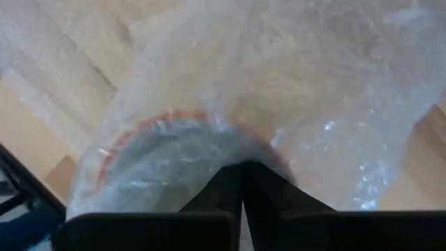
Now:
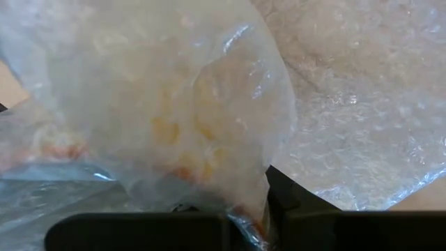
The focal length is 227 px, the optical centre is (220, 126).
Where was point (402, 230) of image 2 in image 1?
on the gripper
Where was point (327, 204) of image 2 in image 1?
on the gripper
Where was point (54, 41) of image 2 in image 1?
[86, 117]
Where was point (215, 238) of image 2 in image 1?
on the gripper
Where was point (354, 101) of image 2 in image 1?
hidden
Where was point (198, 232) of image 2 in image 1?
on the gripper
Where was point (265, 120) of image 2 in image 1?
hidden
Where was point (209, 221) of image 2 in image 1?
on the gripper
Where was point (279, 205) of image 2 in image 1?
on the gripper
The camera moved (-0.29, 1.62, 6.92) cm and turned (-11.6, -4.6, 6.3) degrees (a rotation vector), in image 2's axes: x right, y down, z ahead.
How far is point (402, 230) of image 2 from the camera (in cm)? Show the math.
Match in image 1: it moves with the camera, so can't triangulate
Depth ≈ 3.4 cm
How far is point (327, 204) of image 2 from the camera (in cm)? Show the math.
Match in image 1: it moves with the camera, so can't triangulate
Depth ≈ 6.2 cm
